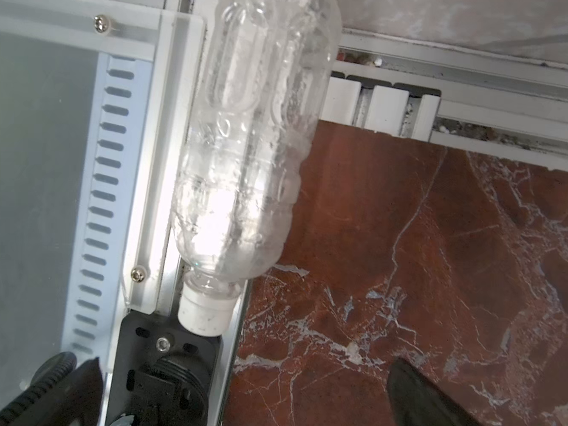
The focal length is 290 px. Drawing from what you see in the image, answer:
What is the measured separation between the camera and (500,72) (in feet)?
0.714

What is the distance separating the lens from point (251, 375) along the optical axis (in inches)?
7.72

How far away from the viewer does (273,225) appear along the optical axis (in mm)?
139

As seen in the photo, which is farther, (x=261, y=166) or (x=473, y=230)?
(x=473, y=230)

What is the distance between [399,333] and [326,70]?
15.3 cm

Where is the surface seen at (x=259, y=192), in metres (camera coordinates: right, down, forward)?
(-0.012, -0.009, 0.131)

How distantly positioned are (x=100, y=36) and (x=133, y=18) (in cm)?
2.6

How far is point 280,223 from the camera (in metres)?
0.142

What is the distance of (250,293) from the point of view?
19.2 centimetres

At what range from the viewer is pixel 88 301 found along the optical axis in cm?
19.1

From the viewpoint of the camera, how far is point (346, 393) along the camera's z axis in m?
0.196

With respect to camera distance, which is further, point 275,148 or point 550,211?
point 550,211

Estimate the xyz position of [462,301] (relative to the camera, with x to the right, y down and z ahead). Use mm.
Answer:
(106, 50, 190)

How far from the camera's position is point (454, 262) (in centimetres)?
18.8

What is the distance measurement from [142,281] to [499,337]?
8.96 inches

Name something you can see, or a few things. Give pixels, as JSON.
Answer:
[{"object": "clear unlabelled bottle", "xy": [252, 137]}]

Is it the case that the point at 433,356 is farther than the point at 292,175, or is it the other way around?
the point at 433,356

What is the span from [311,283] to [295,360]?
5.1 cm
